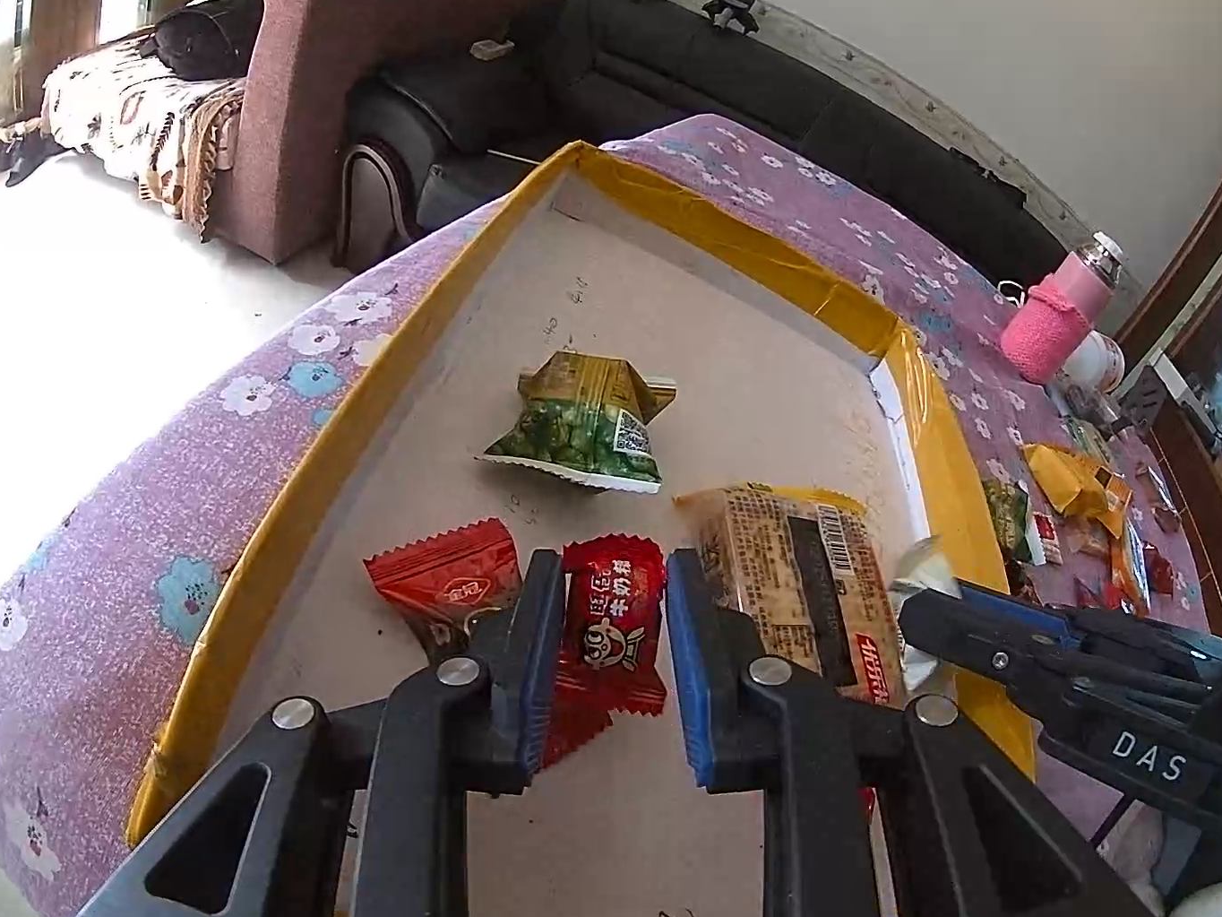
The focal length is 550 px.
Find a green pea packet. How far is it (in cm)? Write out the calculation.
Location: (589, 431)
Edge pixels: (566, 481), (599, 356)
Apparent size = sqrt((599 - 566)^2 + (481 - 356)^2) = 129 px
Real size: about 3.9 cm
Distance = focal length * real size / apparent size = 550 * 3.9 / 129 = 16.6 cm
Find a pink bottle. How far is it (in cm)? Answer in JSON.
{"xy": [1058, 324], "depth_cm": 43.5}
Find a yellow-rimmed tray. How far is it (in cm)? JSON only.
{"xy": [830, 291], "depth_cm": 29.7}
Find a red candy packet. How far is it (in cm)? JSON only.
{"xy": [610, 624], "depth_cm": 11.0}
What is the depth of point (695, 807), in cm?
12.1
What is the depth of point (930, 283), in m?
0.537
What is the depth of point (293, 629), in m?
0.109
